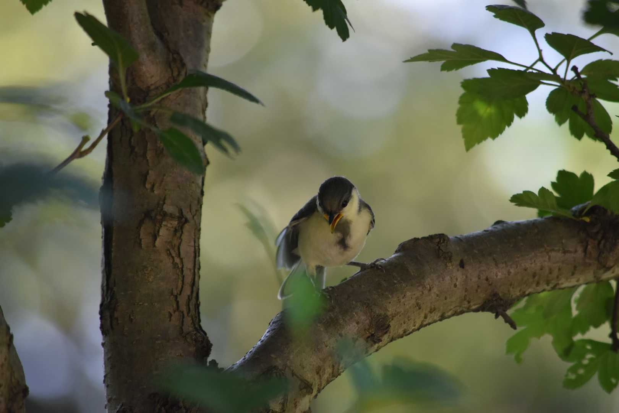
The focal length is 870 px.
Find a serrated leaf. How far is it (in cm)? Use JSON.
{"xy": [457, 56], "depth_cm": 51.1}
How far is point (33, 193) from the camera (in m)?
0.310
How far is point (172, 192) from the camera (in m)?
0.523
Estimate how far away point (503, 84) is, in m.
0.499
